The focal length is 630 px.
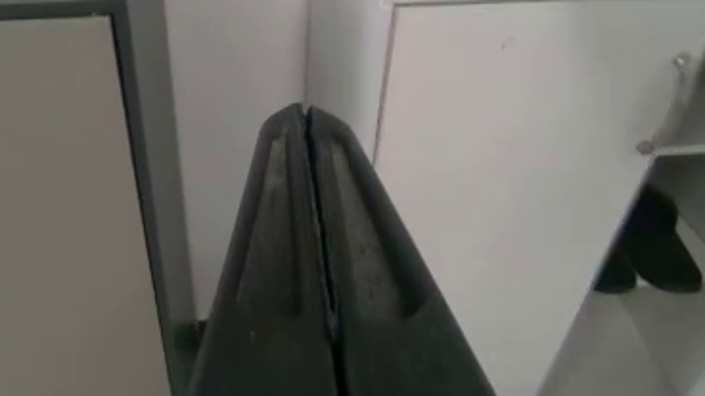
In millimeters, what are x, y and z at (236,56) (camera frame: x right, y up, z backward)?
(-154, 188, -817)

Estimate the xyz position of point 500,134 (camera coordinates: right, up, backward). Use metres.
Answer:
(0.132, 0.058, -0.598)

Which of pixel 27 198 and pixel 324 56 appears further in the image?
pixel 324 56

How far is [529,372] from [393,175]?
1.342 ft

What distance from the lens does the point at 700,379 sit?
3.242 feet

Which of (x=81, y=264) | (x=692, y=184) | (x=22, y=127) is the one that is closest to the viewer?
(x=22, y=127)

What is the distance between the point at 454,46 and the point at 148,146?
0.912 feet

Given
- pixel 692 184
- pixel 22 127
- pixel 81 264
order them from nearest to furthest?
pixel 22 127 → pixel 81 264 → pixel 692 184

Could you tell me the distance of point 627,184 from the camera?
0.667 m

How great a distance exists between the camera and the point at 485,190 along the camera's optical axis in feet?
2.124

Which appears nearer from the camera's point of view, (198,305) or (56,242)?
(56,242)

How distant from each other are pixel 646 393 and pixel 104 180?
0.882m

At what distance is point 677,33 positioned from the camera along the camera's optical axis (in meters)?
0.558

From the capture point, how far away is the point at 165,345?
0.714 m

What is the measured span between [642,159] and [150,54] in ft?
1.572

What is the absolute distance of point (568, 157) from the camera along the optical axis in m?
0.635

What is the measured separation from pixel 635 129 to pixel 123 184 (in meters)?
0.473

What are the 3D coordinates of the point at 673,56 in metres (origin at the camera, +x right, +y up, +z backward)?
(0.269, 0.122, -0.574)

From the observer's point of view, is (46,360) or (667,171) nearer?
(46,360)

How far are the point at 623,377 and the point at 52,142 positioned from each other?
92.2cm

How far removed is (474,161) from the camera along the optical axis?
0.616 metres

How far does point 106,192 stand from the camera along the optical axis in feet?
1.805

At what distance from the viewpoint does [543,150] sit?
2.037 ft
